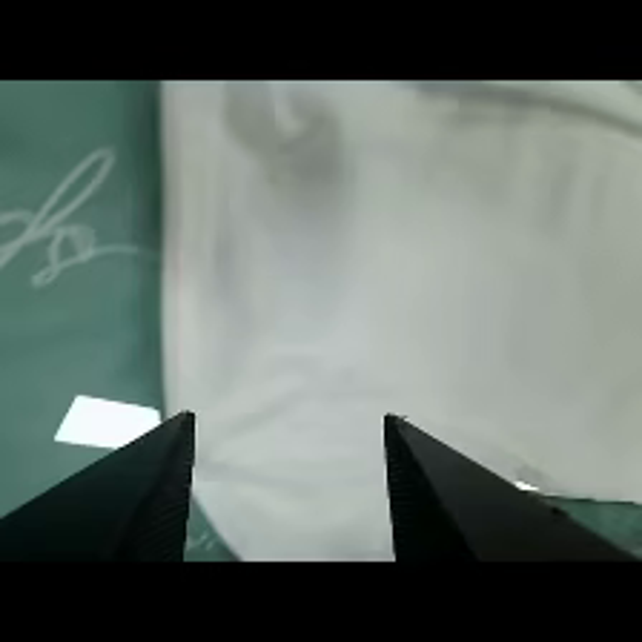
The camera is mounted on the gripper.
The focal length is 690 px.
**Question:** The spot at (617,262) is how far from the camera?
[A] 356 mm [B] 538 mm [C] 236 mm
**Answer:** [A] 356 mm

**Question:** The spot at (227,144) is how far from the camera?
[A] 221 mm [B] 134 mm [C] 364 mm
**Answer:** [A] 221 mm

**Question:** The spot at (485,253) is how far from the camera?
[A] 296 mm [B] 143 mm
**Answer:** [A] 296 mm

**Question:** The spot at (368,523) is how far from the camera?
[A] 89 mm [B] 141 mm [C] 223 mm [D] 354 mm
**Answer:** [D] 354 mm

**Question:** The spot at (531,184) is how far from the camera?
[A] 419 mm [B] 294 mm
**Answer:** [B] 294 mm

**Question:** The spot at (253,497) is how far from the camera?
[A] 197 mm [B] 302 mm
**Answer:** [B] 302 mm

